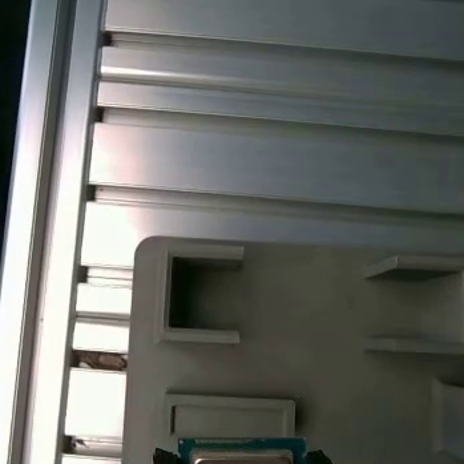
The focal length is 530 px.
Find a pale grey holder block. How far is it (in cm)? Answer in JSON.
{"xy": [426, 297], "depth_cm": 23.9}
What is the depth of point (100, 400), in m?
0.25
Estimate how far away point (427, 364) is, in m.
0.24
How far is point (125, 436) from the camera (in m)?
0.24
